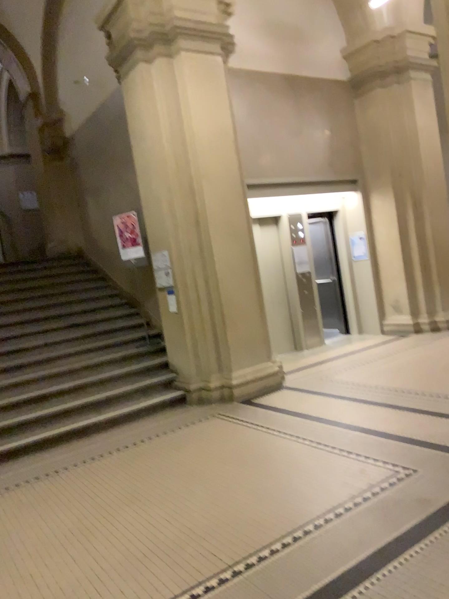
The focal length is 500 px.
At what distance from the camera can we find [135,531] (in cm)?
300

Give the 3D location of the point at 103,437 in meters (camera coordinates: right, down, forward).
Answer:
(-1.19, 1.43, 4.89)

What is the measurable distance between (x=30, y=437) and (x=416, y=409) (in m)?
3.60

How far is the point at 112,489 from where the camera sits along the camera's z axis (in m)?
3.68

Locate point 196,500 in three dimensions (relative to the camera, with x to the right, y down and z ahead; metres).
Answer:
(-0.18, 1.37, 3.26)

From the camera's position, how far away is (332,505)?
9.62 ft

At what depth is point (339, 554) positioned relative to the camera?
2453 millimetres

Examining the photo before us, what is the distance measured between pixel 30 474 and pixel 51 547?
1410 mm

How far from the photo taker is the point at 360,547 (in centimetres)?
248

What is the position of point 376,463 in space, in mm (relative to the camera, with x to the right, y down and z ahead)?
(1057, 1176, 3428)

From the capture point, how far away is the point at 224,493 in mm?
3303

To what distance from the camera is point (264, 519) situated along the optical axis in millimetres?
2893

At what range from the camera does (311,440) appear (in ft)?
13.4

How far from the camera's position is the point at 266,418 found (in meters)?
4.80

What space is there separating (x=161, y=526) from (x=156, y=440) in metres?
1.65
